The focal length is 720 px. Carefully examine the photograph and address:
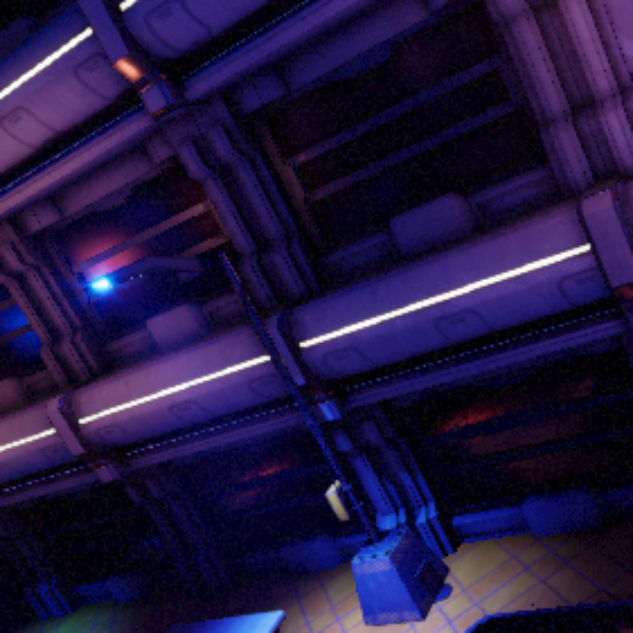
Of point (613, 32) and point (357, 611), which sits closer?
point (613, 32)

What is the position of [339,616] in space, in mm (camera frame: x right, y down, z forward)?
(433, 4707, 11433)

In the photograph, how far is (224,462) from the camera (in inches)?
544

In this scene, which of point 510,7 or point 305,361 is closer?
point 510,7

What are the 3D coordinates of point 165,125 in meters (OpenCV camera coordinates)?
(-1.98, -2.68, 10.83)

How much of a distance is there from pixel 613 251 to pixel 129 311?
28.8 feet

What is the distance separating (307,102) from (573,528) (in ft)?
23.5

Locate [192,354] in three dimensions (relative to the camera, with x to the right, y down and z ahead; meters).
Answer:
(-1.73, 0.58, 11.46)

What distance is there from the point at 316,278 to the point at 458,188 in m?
2.49

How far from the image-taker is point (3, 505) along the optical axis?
631 inches

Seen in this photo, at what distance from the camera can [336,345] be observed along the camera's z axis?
9.80 metres

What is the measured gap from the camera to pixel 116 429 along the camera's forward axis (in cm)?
1276

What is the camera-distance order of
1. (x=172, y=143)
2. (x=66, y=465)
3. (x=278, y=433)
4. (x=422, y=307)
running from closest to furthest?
(x=422, y=307) → (x=172, y=143) → (x=278, y=433) → (x=66, y=465)

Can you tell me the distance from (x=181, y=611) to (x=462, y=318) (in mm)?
9174

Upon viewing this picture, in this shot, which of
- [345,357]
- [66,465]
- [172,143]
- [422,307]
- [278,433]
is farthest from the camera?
[66,465]

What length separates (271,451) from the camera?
43.0 feet

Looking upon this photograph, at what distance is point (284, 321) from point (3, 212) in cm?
530

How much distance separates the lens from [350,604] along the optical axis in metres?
11.6

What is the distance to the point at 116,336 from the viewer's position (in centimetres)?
1368

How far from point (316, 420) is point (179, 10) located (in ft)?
17.9

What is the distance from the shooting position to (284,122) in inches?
410

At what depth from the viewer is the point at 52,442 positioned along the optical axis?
1370 cm

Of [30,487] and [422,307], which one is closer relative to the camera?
[422,307]
